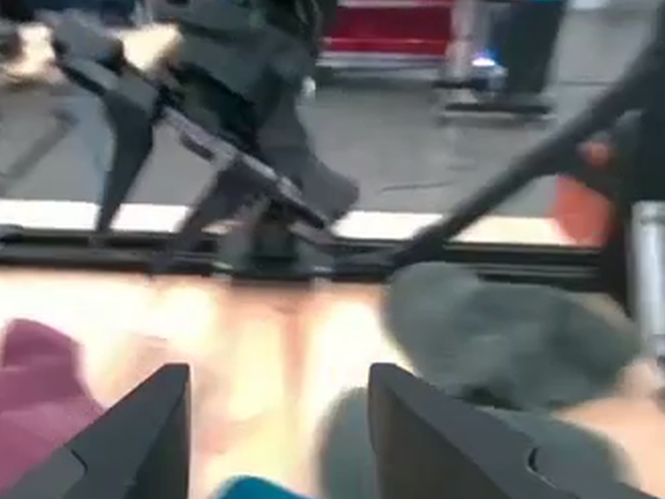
Q1. How far into the scene is pixel (62, 41), counting from the camera? Answer in a sentence.
A1. It's 33.0 cm away.

Q2. Does pixel (452, 257) lie farther from the camera than pixel (527, 47)? True or false?
A2. false

Q3. Pixel (232, 94) is how far from the camera? Tell me briefly.
A3. Maybe 34.3 cm.

Q4. How far away does pixel (13, 214) sit from the point where this was shot? Tell me briefly.
A4. 82.1 cm.

